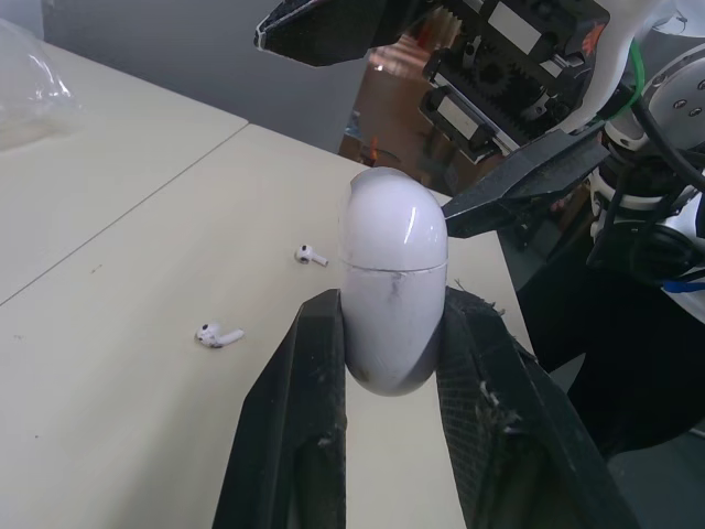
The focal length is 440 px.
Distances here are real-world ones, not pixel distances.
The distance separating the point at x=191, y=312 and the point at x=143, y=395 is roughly 0.071 metres.
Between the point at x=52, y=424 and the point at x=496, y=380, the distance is 0.236 metres.
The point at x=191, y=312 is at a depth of 0.302 metres.
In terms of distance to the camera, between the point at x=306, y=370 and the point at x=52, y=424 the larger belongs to the point at x=52, y=424.
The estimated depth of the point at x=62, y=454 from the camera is 0.205 metres.
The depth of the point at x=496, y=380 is 0.064 metres.
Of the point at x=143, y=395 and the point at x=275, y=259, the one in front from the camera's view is the point at x=143, y=395.
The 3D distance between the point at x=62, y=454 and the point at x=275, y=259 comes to 0.214 metres.
